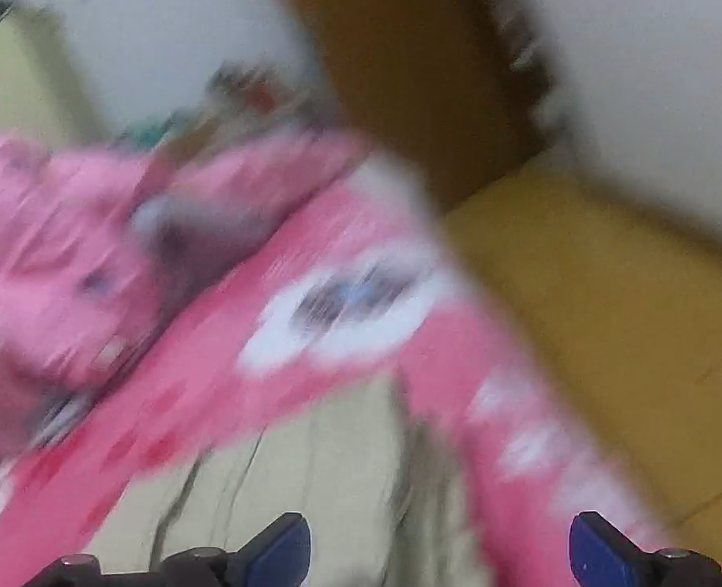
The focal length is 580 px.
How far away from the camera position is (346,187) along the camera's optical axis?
1068mm

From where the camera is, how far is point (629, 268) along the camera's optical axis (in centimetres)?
142.8

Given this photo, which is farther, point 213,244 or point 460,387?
point 213,244

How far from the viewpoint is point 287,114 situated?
7.400 feet

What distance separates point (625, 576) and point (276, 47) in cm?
263.2

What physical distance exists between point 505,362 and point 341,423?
0.157 m

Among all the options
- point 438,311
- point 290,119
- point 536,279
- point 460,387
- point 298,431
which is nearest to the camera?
point 298,431

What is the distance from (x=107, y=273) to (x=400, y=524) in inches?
27.78

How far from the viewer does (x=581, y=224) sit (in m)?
1.789

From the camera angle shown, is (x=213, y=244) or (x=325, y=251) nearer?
(x=325, y=251)

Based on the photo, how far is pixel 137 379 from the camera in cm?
66.4

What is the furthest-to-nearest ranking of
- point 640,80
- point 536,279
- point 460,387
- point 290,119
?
point 290,119, point 536,279, point 640,80, point 460,387

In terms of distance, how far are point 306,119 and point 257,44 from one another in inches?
19.35

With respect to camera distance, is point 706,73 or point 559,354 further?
point 559,354

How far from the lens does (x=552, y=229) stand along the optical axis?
1.877m

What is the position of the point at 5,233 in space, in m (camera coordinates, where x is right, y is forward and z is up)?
(-0.533, 0.766, 0.108)

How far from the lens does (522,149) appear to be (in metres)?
2.628

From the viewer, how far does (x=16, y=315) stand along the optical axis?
665mm

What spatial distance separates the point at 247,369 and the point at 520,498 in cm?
31.9

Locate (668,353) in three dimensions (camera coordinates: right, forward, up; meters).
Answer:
(0.623, 1.080, -0.109)

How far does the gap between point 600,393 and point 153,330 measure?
32.81 inches

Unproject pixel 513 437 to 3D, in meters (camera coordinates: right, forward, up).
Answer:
(0.070, 0.259, -0.066)

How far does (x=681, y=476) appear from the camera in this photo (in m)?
0.807
